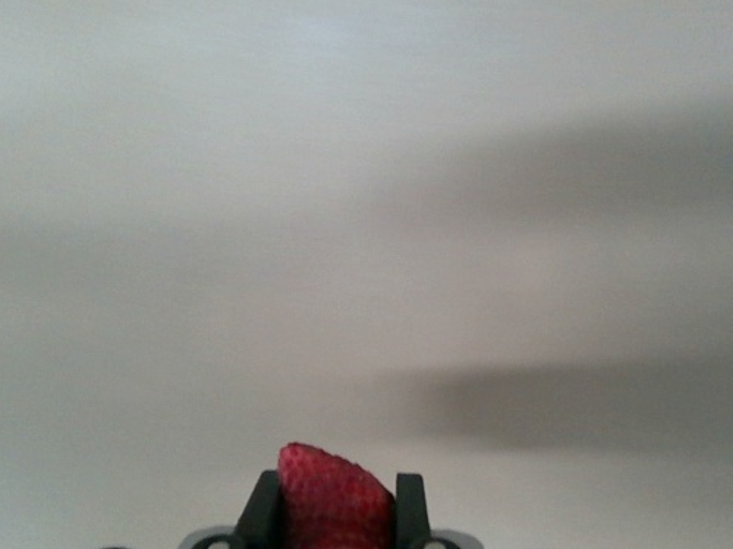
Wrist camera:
Q1. Along the viewing direction, how far away is pixel [692, 204]?
A) 281 mm B) 182 mm C) 435 mm
A1. B)

Q2. What's the distance between pixel [10, 476] and pixel [5, 375]?
A) 34 mm B) 62 mm C) 112 mm D) 204 mm
A2. B)

Q3. Depth of pixel [175, 355] from the viewer?
A) 123 mm B) 60 mm C) 251 mm
A3. C)

Q4. Pixel [159, 280] is how far from pixel [446, 352]?
A) 72 mm B) 124 mm
A4. B)

Q5. From where this photo was taken, how far away is pixel [5, 375]?
A) 282 mm B) 149 mm
A5. A)

Q6. Does the camera see pixel [10, 476] at a greater distance than pixel [469, 275]?
A) Yes B) No
A6. A)

Q7. Calculate the distance from pixel [175, 355] to pixel [469, 275].
A) 41 mm B) 74 mm C) 243 mm D) 134 mm
A7. D)

